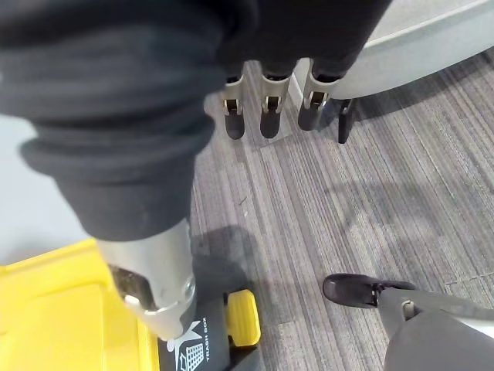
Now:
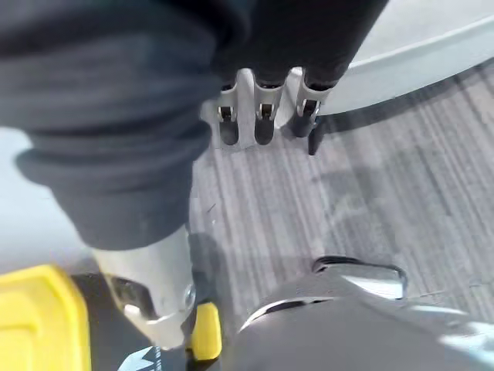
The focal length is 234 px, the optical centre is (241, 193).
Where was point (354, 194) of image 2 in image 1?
[389, 179]
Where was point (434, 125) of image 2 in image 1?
[468, 105]
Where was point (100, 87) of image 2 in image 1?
on the gripper
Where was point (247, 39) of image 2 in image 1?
on the gripper
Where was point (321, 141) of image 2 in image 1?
[351, 128]
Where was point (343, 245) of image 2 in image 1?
[381, 230]
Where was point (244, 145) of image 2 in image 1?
[272, 140]
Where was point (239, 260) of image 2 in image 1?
[273, 251]
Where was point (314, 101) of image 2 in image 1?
on the gripper
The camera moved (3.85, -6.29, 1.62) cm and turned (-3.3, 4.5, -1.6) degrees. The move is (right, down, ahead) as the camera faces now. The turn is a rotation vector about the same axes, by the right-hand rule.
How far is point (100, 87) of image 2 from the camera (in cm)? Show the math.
In image 1: it moves with the camera, so can't triangulate
Depth by eye ≈ 4.0 cm
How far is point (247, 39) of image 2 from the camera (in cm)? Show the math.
In image 1: it moves with the camera, so can't triangulate
Depth by eye ≈ 5.9 cm
